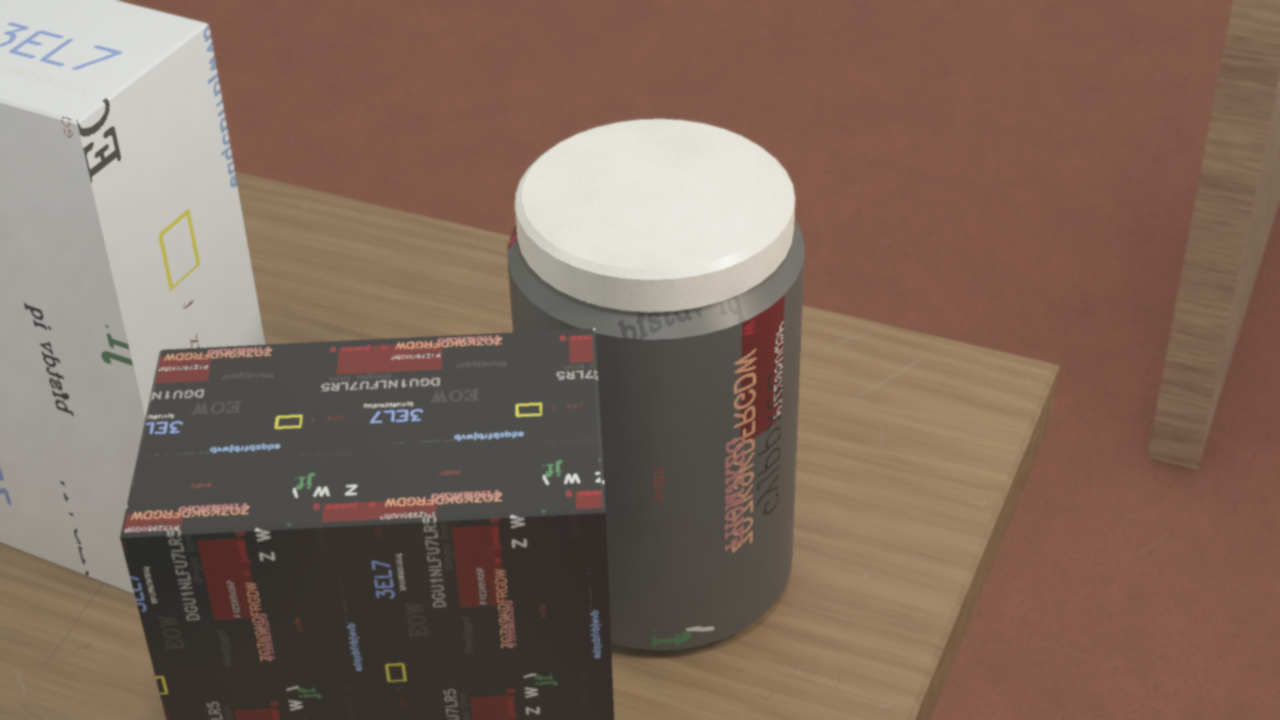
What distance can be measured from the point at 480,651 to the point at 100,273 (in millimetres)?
185

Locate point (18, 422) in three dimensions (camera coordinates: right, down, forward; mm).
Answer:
(-197, 20, 633)

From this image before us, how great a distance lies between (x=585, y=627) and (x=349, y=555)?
57 mm

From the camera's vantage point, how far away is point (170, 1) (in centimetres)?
226.9

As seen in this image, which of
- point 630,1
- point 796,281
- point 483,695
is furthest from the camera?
point 630,1

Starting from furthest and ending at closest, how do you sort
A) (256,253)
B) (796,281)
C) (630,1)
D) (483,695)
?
1. (630,1)
2. (256,253)
3. (796,281)
4. (483,695)

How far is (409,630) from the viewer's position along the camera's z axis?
452 millimetres

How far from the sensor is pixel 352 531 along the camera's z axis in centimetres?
43.2

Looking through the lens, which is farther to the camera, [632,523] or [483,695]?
[632,523]

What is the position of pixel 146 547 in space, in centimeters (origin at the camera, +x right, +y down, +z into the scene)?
(-10.7, 4.1, 43.1)

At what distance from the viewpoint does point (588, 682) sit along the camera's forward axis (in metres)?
0.466

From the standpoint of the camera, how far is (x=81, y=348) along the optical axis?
593mm

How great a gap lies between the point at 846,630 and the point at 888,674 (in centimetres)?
2.2

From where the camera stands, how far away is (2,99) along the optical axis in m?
0.543

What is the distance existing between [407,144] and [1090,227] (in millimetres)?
683

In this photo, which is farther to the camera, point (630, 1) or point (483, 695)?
point (630, 1)

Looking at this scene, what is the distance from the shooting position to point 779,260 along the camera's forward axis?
22.21 inches

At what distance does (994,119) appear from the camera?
204.0cm

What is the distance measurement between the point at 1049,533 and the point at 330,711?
3.842 ft

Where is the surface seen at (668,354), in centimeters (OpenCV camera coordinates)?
(0.8, -0.2, 55.5)

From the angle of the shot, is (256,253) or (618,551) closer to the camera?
(618,551)

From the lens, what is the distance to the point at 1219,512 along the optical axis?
1.584 m

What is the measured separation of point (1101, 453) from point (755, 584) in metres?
1.069
